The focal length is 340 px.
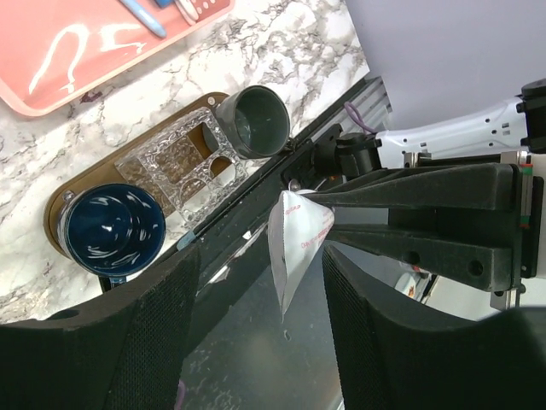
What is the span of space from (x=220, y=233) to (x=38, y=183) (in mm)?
243

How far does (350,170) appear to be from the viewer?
56.1 cm

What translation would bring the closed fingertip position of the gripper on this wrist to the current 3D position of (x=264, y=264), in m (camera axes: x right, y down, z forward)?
(-0.013, 0.075, 0.423)

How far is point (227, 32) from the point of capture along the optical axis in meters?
0.52

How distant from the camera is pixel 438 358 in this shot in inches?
1.96

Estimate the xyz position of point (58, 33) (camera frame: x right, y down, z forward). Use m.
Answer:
(-0.242, -0.195, 0.368)

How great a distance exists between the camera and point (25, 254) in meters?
0.35

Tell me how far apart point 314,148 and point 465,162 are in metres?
0.47

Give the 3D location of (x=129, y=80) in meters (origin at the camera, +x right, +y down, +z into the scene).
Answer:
(-0.186, -0.163, 0.422)

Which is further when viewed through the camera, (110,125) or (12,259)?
(110,125)

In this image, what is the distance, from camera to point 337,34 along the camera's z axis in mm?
703

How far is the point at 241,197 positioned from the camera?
54.6 centimetres

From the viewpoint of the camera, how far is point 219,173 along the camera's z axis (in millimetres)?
482

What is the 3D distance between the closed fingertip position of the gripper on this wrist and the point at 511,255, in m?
0.12

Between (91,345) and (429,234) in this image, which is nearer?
(91,345)

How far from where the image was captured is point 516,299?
0.548 ft

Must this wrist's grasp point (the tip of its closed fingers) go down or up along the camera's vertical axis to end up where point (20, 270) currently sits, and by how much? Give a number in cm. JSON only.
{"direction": "down", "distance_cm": 4.6}

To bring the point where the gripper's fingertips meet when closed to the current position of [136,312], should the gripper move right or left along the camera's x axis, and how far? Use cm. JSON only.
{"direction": "left", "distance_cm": 2.7}

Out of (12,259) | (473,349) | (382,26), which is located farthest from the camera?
(382,26)

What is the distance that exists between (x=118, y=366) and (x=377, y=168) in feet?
1.71

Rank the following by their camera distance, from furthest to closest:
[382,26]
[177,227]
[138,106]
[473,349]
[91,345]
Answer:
[382,26], [177,227], [138,106], [91,345], [473,349]

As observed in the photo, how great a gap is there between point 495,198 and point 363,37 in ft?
2.40

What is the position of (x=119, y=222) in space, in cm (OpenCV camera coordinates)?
(-18.0, 1.5, 38.2)

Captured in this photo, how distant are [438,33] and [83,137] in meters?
0.68

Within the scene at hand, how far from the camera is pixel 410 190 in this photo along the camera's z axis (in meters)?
0.18

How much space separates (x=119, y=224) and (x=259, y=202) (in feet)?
0.80

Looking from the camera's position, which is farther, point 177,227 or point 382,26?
point 382,26
